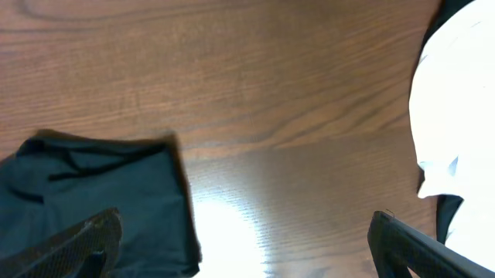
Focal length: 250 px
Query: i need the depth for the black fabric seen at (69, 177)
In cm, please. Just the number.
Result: 33.7
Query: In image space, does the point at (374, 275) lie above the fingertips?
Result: no
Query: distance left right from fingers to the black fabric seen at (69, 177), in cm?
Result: 23.9 to the left
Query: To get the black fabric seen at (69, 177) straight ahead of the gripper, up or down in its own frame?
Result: down
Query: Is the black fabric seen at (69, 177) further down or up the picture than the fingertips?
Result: up
